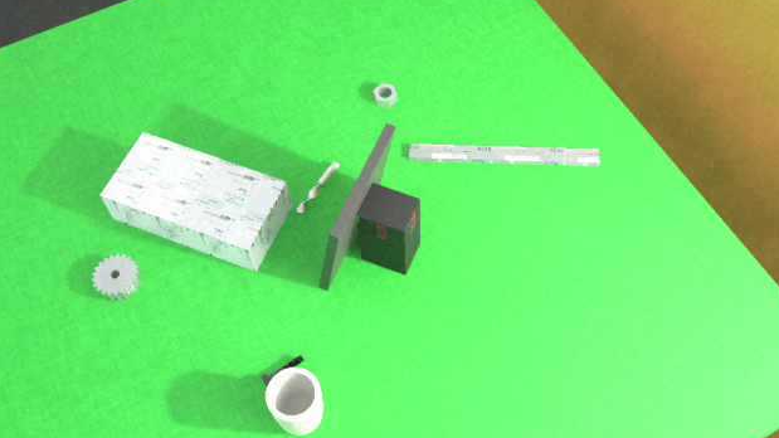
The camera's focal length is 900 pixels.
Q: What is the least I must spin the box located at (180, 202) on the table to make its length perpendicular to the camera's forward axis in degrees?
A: 23
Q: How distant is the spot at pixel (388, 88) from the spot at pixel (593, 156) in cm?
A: 25.9
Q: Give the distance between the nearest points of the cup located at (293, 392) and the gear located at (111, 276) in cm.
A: 20.3
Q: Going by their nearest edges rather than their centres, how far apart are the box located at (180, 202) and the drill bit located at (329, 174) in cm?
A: 0.8
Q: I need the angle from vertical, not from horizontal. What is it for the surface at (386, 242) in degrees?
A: 0
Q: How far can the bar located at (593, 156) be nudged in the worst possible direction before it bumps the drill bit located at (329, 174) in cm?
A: 8.1
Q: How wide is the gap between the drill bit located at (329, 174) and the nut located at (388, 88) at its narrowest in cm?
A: 9.7
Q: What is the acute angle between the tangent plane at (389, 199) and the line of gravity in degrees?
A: 90
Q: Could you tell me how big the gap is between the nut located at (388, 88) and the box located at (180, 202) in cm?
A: 16.8
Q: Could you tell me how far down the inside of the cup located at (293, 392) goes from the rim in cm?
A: 5.6
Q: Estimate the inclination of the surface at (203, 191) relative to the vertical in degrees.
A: 90
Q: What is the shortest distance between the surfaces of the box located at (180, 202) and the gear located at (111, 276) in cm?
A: 4.0
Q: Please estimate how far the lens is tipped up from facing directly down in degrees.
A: 30
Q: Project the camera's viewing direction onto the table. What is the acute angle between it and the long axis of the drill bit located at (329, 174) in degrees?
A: 35
